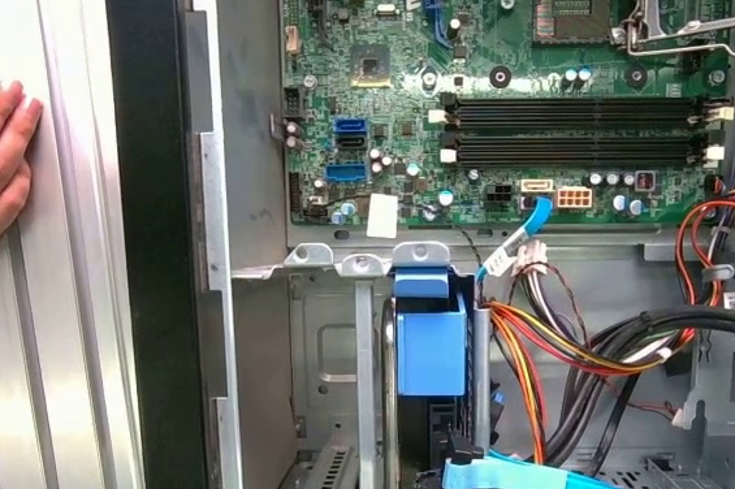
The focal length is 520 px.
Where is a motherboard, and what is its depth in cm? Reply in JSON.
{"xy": [463, 107], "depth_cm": 28.7}
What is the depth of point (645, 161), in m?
0.289
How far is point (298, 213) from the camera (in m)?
0.302
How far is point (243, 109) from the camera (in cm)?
23.2
